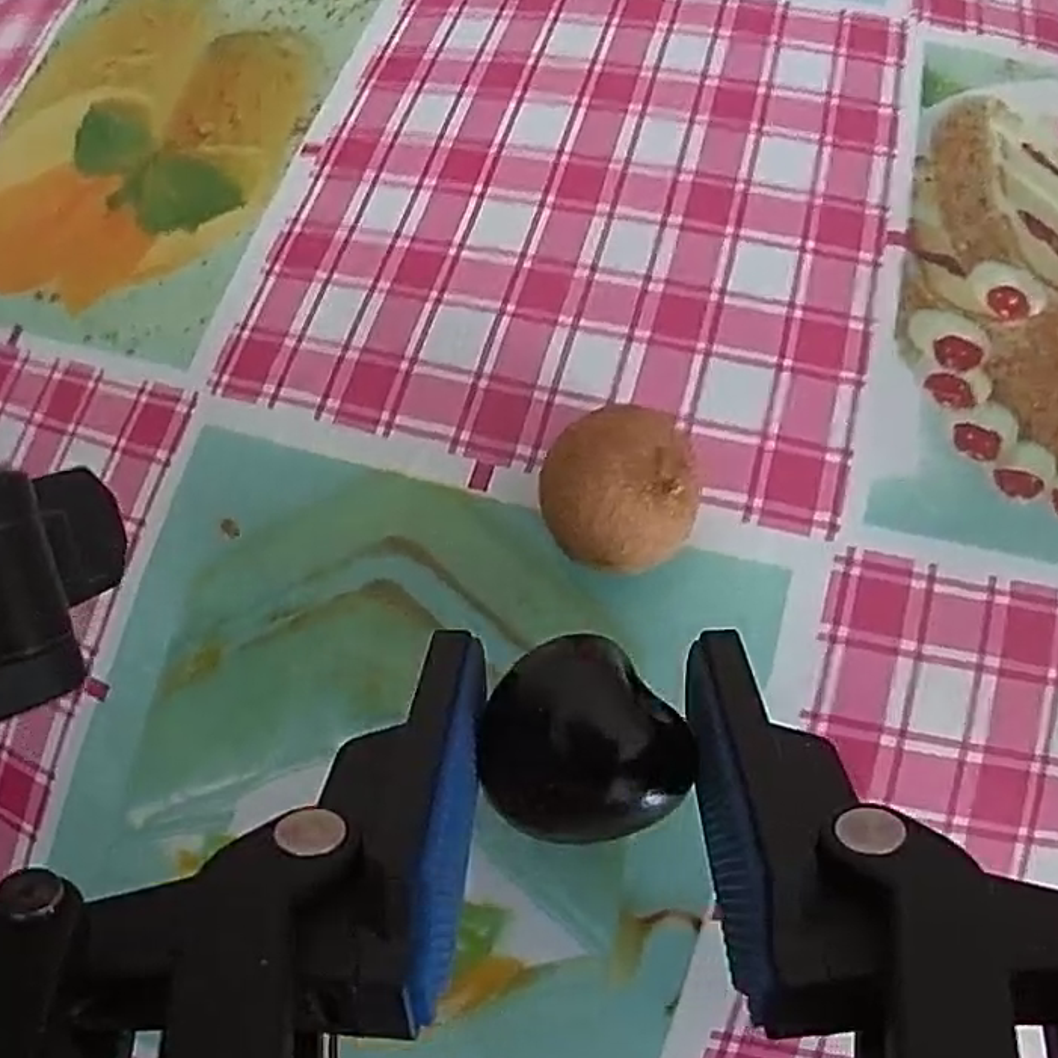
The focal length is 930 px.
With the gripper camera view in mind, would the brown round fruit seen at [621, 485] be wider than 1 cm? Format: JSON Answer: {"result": true}
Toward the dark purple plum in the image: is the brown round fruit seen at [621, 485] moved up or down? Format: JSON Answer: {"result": "down"}
